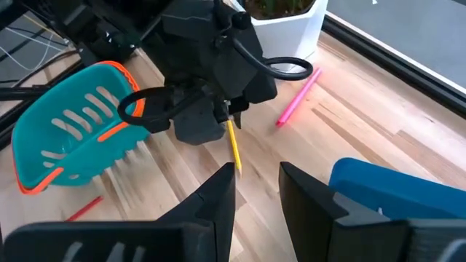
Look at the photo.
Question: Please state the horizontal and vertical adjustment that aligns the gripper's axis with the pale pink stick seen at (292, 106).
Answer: right: 0.081 metres; down: 0.045 metres

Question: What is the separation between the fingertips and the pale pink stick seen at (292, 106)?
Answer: 0.307 metres

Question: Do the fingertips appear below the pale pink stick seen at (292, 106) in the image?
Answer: yes

